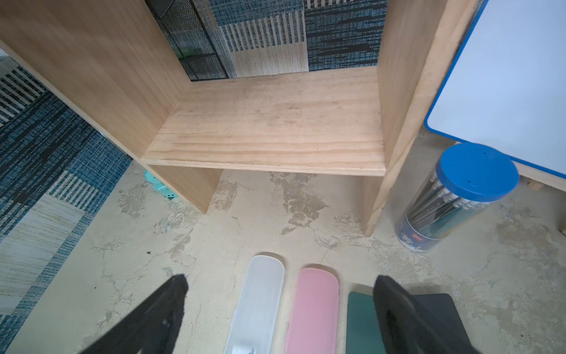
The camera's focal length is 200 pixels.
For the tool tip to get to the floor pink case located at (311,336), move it 2 inches right, 11 inches down and 5 inches forward.
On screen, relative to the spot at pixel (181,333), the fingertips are higher.
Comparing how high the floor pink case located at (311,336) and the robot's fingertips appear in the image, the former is lower.
